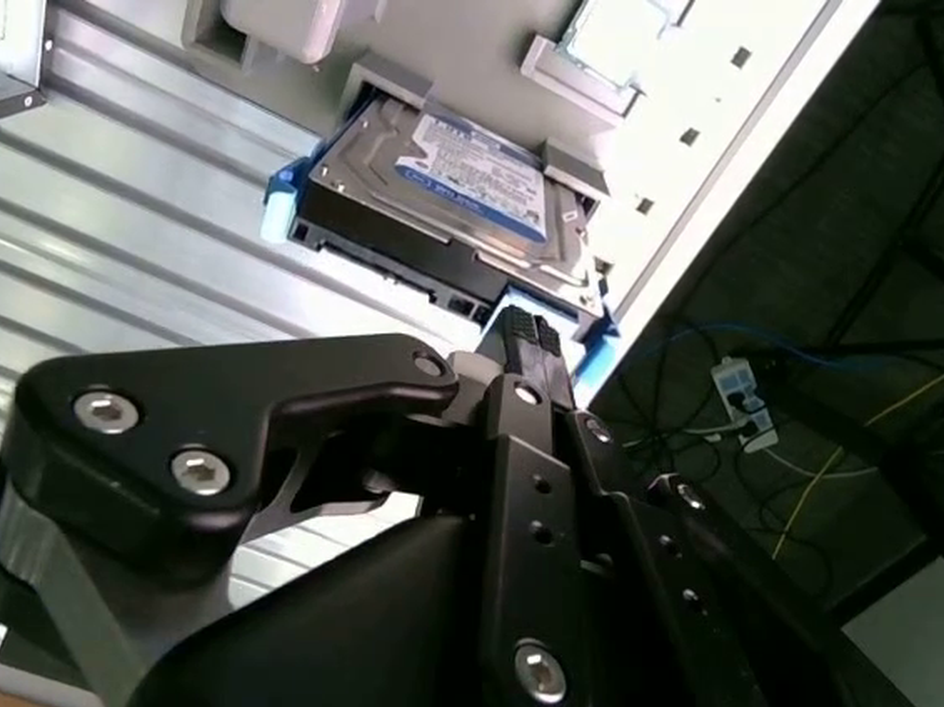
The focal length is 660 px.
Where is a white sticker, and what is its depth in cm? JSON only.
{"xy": [491, 179], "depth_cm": 26.0}
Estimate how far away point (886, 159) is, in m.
1.084
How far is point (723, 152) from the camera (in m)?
0.331
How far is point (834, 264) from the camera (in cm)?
118.8
